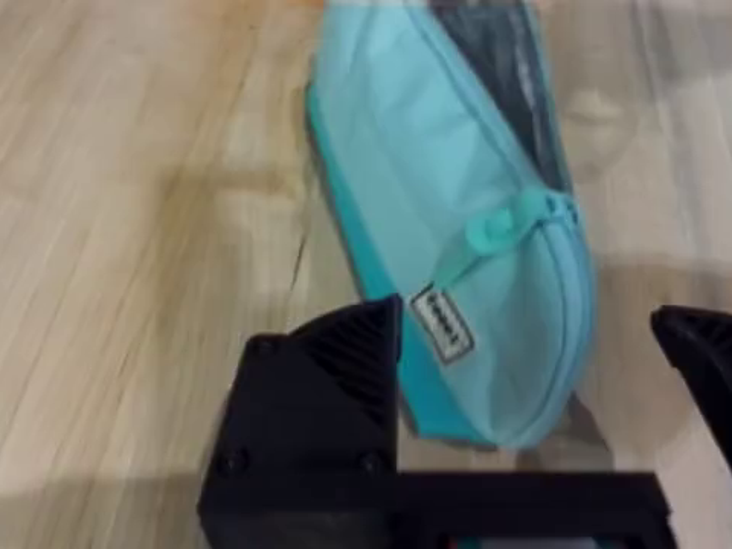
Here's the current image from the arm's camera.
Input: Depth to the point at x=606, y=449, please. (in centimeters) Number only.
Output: 26.1
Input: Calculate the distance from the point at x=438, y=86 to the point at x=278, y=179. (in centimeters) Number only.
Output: 9.9
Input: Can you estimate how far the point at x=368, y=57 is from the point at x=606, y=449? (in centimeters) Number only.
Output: 21.6
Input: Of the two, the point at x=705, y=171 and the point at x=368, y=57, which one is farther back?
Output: point at x=705, y=171
